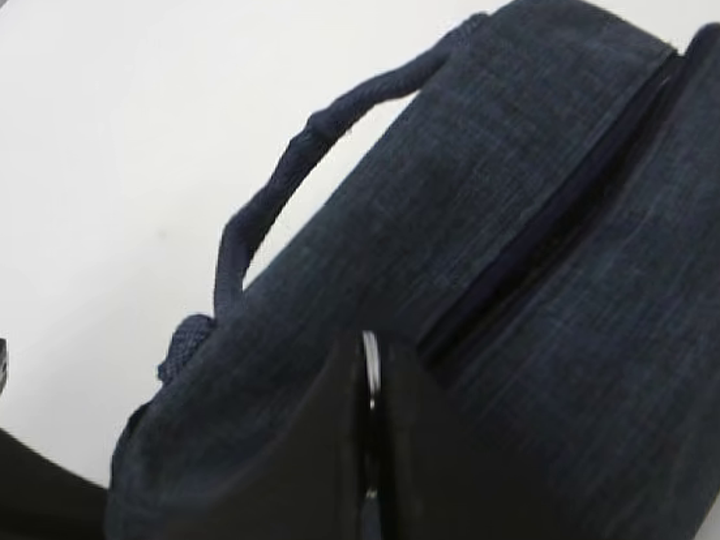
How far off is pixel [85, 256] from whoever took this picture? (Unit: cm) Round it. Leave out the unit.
48

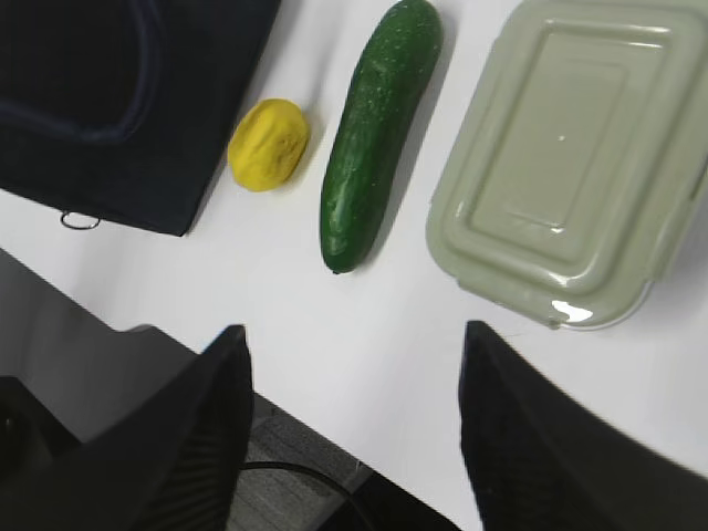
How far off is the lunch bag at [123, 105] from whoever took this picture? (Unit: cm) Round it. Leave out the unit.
34

